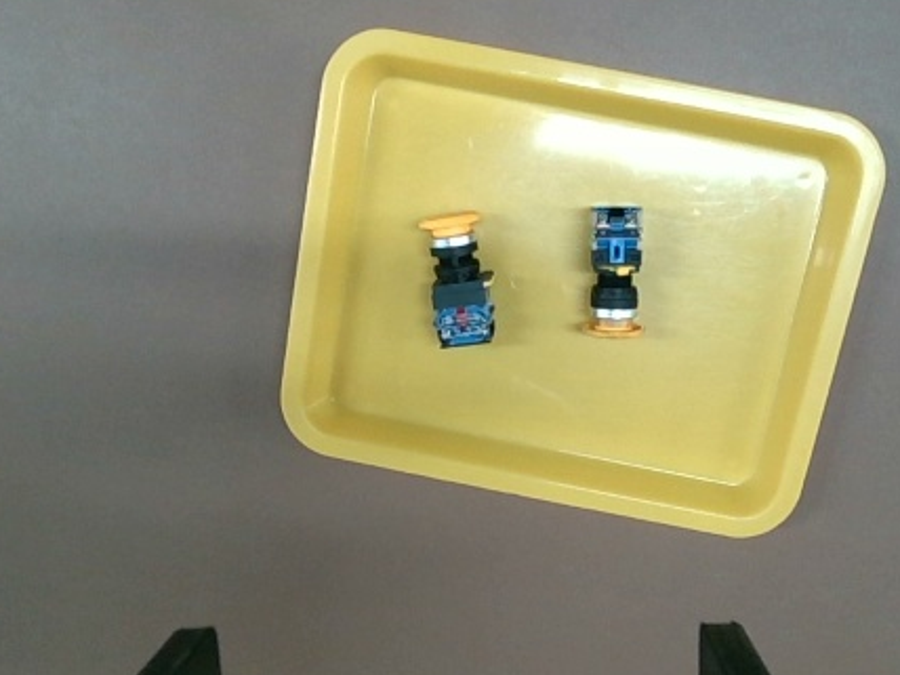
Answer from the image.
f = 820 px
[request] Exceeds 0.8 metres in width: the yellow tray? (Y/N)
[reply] N
